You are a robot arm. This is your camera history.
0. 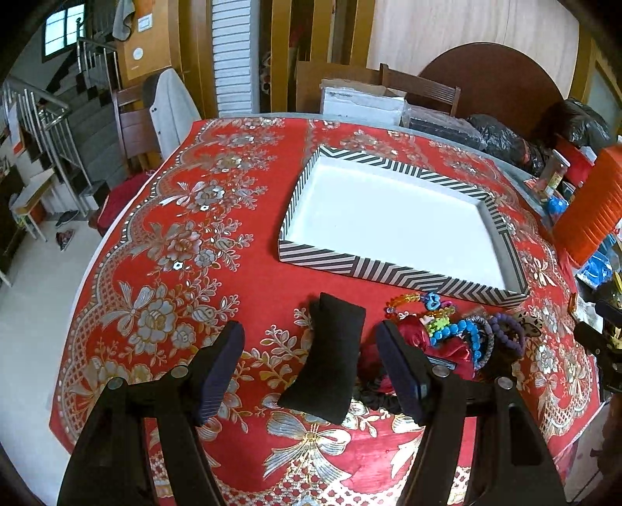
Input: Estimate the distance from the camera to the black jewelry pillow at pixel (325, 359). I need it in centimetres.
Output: Depth: 17.5 centimeters.
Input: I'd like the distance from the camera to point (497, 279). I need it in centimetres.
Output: Looks like 26.9 centimeters.
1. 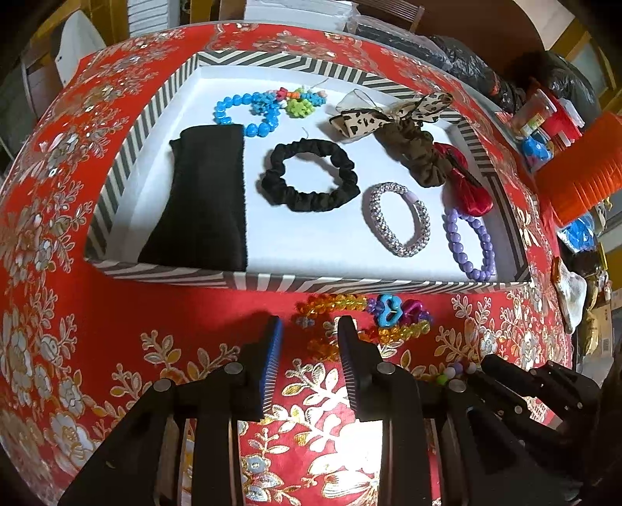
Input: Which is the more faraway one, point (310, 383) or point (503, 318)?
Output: Point (503, 318) is the more distant one.
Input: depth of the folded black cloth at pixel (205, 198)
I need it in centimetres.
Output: It's 10.9 centimeters away.
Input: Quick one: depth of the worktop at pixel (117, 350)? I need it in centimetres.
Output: Maybe 9.9 centimeters.
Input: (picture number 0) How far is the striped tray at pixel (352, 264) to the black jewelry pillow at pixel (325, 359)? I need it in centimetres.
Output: The distance is about 10.0 centimeters.
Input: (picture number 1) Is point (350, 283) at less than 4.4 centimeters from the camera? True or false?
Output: False
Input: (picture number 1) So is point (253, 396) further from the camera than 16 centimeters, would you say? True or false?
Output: False
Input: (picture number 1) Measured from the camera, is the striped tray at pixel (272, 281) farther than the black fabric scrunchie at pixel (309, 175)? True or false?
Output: False
